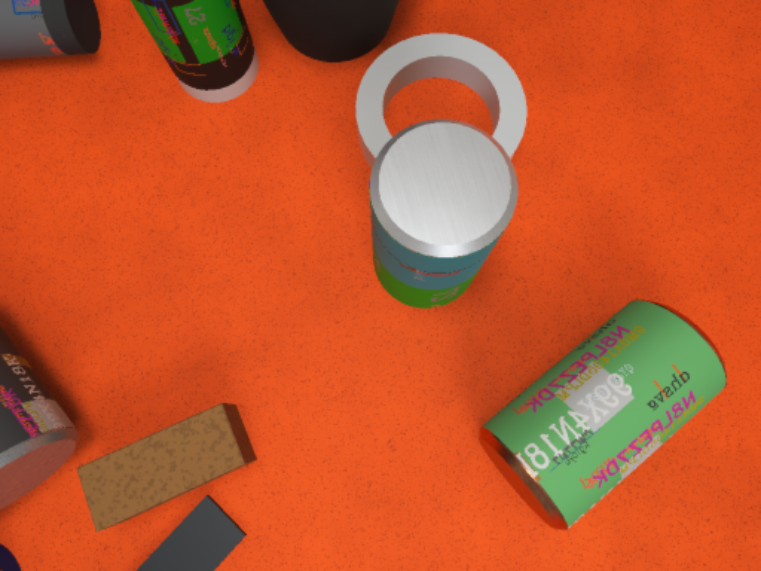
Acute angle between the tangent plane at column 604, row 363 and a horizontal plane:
39 deg
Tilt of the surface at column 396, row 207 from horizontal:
0 deg
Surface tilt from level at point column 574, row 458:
5 deg
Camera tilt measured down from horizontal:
76 deg
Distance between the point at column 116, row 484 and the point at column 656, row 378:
286 mm
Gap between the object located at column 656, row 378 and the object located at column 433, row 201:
66 mm
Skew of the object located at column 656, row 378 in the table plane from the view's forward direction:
52 deg
